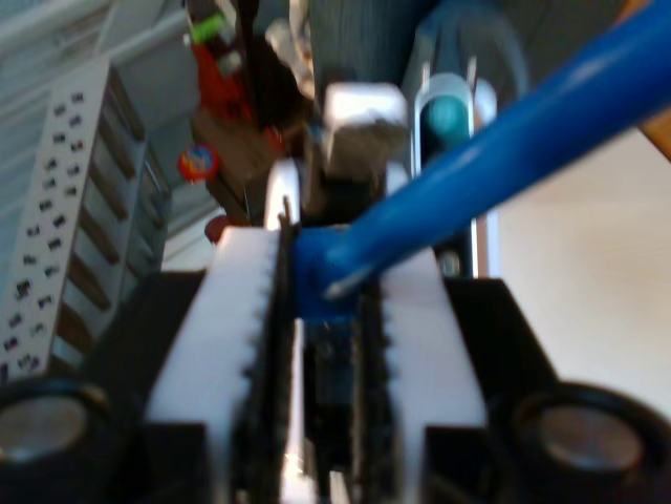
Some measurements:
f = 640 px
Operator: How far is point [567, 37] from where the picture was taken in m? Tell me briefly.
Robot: About 1.54 m from the camera.
